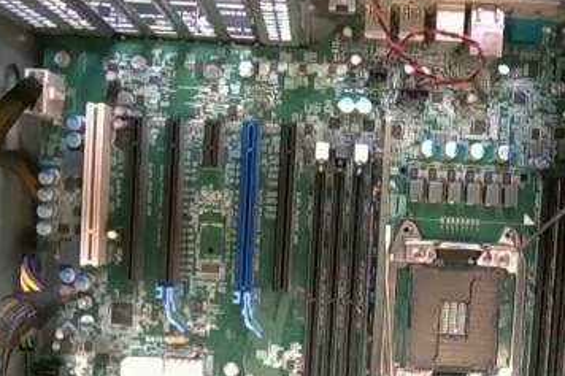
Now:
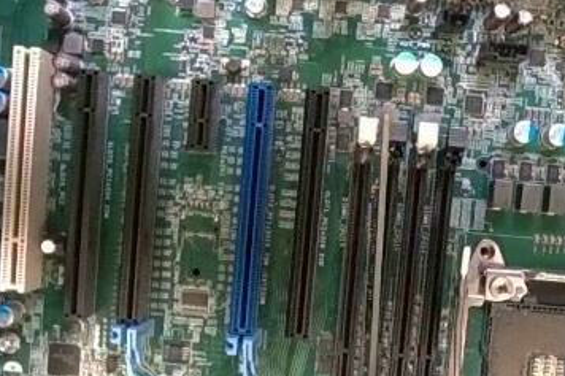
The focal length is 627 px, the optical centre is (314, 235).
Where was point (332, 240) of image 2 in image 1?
[302, 225]
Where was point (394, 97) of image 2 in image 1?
[341, 127]
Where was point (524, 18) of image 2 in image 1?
[426, 71]
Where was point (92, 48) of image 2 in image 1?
[136, 101]
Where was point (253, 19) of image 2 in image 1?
[244, 78]
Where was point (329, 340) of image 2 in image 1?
[302, 293]
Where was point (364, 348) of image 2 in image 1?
[326, 298]
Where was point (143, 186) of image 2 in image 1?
[174, 192]
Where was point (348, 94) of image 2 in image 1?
[310, 126]
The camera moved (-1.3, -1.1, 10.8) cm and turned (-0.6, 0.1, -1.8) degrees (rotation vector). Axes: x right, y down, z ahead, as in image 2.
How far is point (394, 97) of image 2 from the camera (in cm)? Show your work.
Same point in image 1: (341, 127)
Lens distortion: small
With the camera's turn undone = (341, 127) rotated by (0.6, -0.1, 1.8) degrees = (343, 121)
Shift in x = 343 - 394 = -51 px
Pixels from centre = 343 - 314 = 29 px
Depth = (focal length * move right - pixels from centre * move ahead) / shift = (627 * (-1.3) - 29 * 10.8) / (-51) = (-815.1 - 313.2) / (-51) = -1128.3 / (-51) = 22.1 cm
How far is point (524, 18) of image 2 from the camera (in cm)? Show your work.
Same point in image 1: (426, 71)
Lens distortion: small
With the camera's turn undone = (426, 71) rotated by (0.6, -0.1, 1.8) degrees = (430, 68)
Shift in x = 430 - 524 = -94 px
Pixels from centre = 430 - 314 = 116 px
Depth = (focal length * move right - pixels from centre * move ahead) / shift = (627 * (-1.3) - 116 * 10.8) / (-94) = (-815.1 - 1252.8) / (-94) = -2067.9 / (-94) = 22.0 cm
